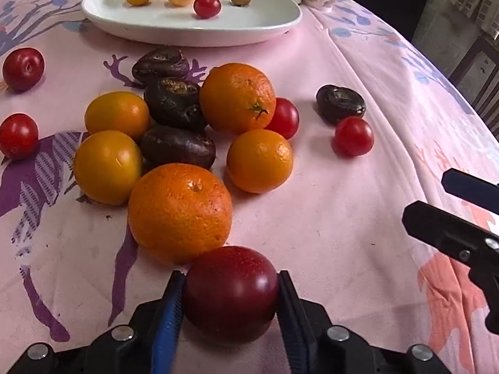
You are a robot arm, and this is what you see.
How wide is the dark red plum at (230, 292), for grasping purposes? I need it in centimeters. -> Something like 3.4 centimeters.
what depth is the dark red plum at (230, 292) at
I need it in centimeters. -> It's about 9.4 centimeters away.
The large orange at (180, 212) vs the lone red plum at (23, 68), which is nearer the lens? -> The large orange is the nearer one.
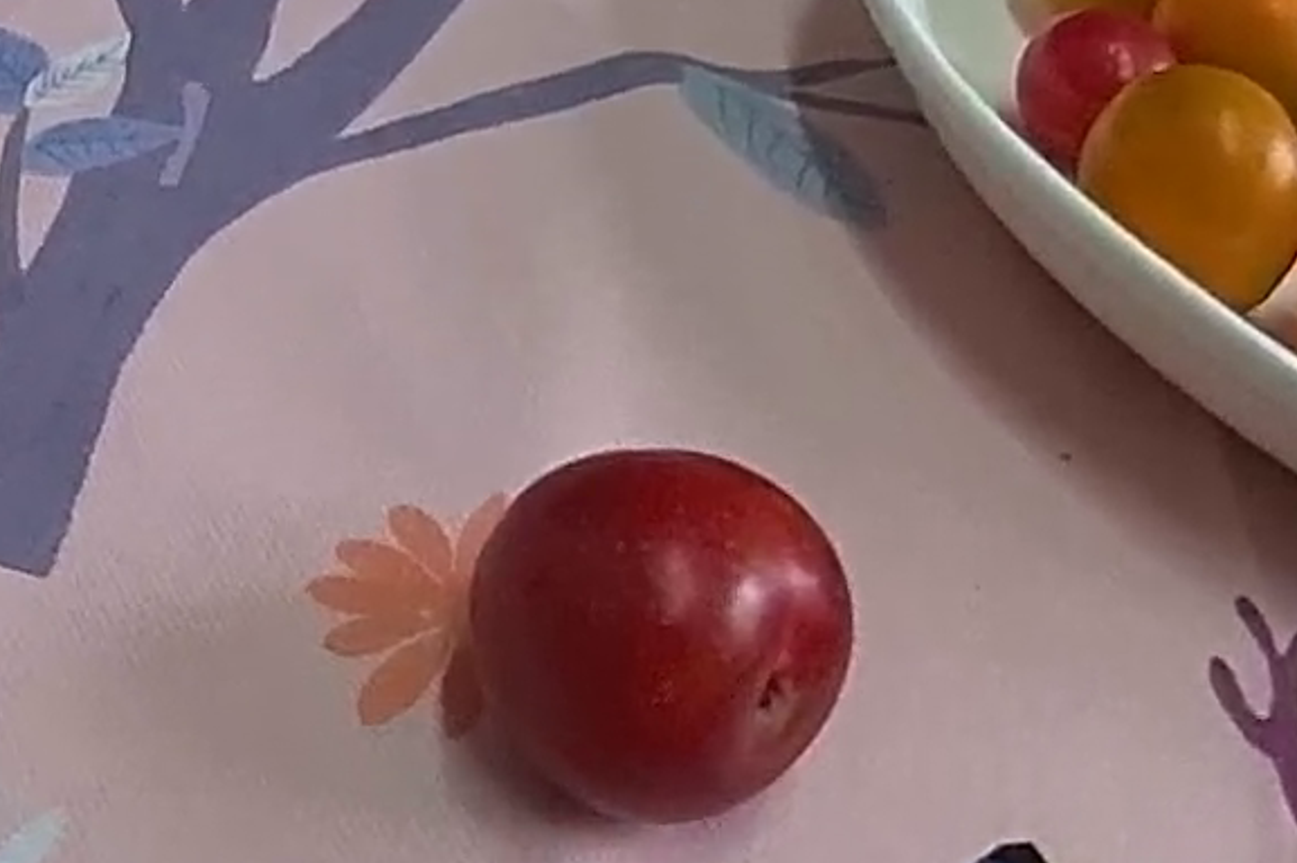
How wide is the red plum at (664, 637), for grasping purposes? I need it in centimeters. -> Something like 4.0 centimeters.
what depth is the red plum at (664, 637) at
I need it in centimeters. -> It's about 12.8 centimeters away.
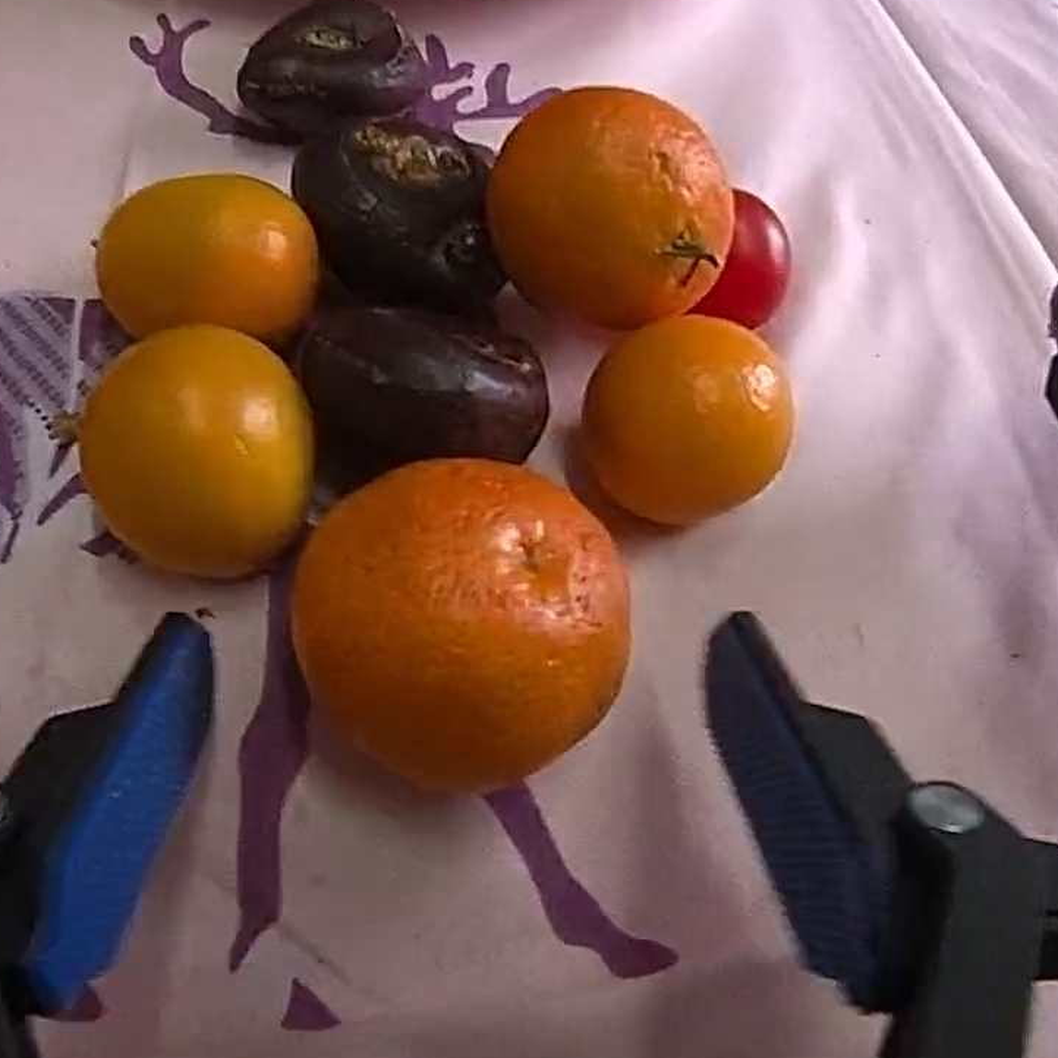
How wide is the large orange at (460, 623), for grasping purposes? I need it in centimeters. -> Something like 4.4 centimeters.
what depth is the large orange at (460, 623) at
I need it in centimeters. -> It's about 10.4 centimeters away.
